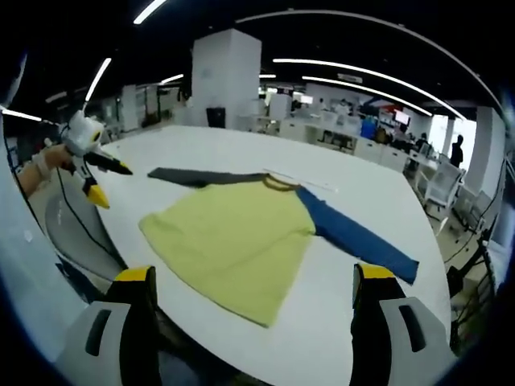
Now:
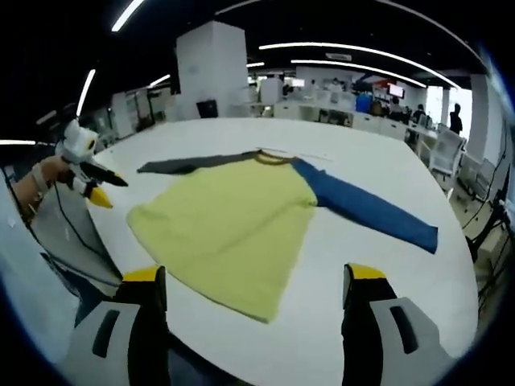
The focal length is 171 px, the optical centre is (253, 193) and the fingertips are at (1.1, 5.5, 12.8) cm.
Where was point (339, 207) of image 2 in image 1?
[335, 237]
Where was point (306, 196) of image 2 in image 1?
[306, 225]
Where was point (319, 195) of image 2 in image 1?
[317, 225]
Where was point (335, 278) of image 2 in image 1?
[326, 298]
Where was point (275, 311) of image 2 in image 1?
[274, 319]
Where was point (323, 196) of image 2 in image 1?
[321, 226]
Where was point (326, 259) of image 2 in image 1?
[319, 281]
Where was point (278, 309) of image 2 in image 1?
[277, 317]
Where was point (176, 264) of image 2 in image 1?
[189, 274]
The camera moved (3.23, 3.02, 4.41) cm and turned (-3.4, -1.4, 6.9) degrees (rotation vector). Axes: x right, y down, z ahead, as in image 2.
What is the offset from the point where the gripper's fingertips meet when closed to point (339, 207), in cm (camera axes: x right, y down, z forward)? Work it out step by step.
In image 1: (335, 237)
Lens distortion: too large to triangulate
Depth by eye ≈ 30.3 cm
Right of the camera ≈ 16.8 cm
Down from the camera ≈ 2.6 cm
Offset = (right, down, depth) - fingertips = (16.8, 2.6, 30.3) - (1.1, 5.5, 12.8) = (15.7, -2.9, 17.5) cm
Between the fingers? no
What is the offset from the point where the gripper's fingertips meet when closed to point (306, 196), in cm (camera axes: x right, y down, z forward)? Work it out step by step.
In image 1: (306, 225)
Lens distortion: too large to triangulate
Depth by eye ≈ 34.0 cm
Right of the camera ≈ 10.7 cm
Down from the camera ≈ 0.6 cm
Offset = (right, down, depth) - fingertips = (10.7, 0.6, 34.0) - (1.1, 5.5, 12.8) = (9.6, -4.9, 21.2) cm
Between the fingers? no
